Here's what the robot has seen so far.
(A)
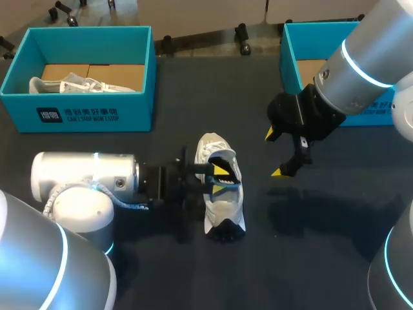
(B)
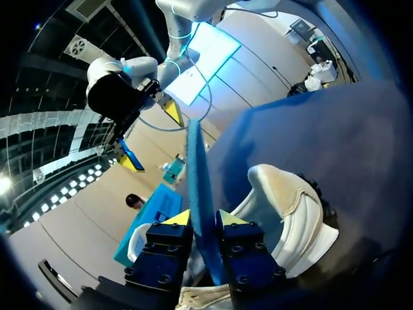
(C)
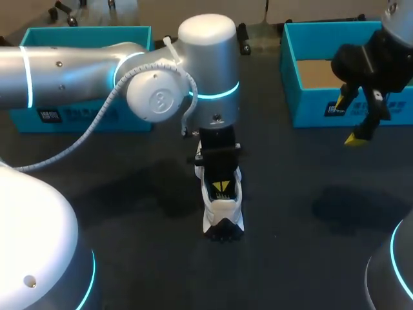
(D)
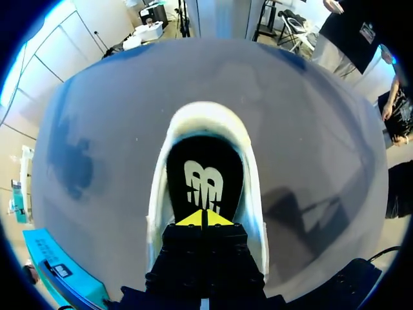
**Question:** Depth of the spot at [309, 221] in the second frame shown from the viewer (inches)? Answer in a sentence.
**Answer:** The spot at [309, 221] in the second frame shown has a depth from the camera of 2.7 in.

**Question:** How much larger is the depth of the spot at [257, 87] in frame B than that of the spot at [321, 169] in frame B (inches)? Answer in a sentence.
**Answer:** Along the optical axis, the spot at [257, 87] in frame B is offset behind the spot at [321, 169] in frame B by 68.4 in.

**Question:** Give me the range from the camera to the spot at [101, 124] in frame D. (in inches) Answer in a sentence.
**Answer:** The spot at [101, 124] in frame D appears at a camera distance of 8.4 in.

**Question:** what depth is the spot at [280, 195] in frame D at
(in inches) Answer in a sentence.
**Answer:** The estimated depth of the spot at [280, 195] in frame D from the camera is 6.8 in.

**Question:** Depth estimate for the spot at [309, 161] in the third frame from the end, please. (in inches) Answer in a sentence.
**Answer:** The distance from the camera to the spot at [309, 161] in the third frame from the end is 7.3 in.

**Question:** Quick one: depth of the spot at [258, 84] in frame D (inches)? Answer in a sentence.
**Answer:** The distance from the camera to the spot at [258, 84] in frame D is 8.3 in.

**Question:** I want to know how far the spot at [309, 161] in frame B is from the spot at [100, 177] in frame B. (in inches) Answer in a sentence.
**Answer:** The distance from the spot at [309, 161] in frame B to the spot at [100, 177] in frame B is 111.5 in.

